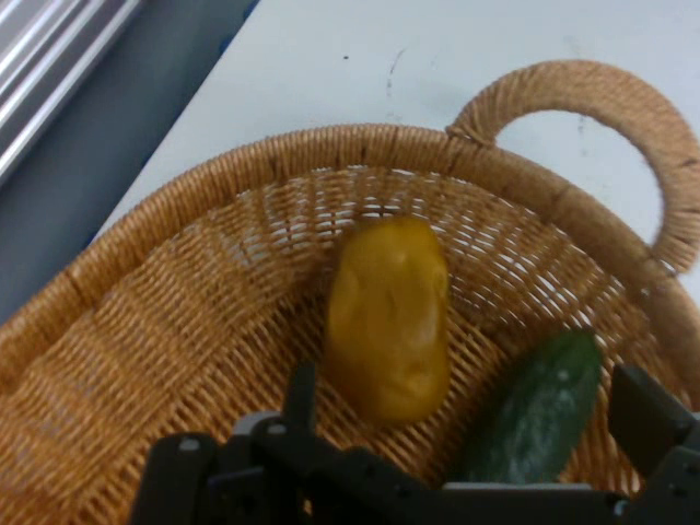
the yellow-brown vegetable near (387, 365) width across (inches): 1.9
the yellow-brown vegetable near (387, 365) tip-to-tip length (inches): 3.4
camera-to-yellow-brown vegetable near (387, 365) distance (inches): 10.4
